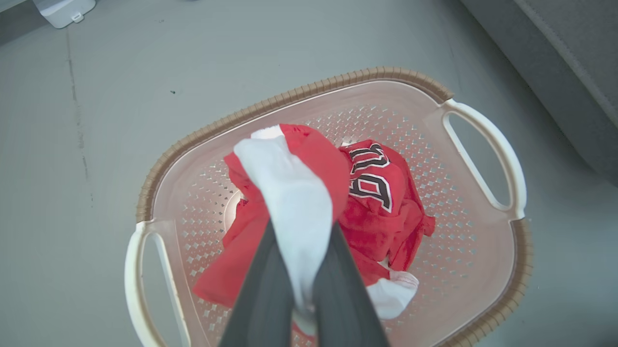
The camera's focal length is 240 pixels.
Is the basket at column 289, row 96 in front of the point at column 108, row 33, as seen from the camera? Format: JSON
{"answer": true}
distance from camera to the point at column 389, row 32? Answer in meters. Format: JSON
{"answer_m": 0.406}
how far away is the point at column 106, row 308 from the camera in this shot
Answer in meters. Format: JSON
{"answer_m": 0.303}
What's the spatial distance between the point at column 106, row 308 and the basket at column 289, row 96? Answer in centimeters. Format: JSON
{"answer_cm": 37.6}
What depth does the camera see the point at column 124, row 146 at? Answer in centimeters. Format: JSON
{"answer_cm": 35.7}
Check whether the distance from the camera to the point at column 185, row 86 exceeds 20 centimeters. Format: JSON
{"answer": true}
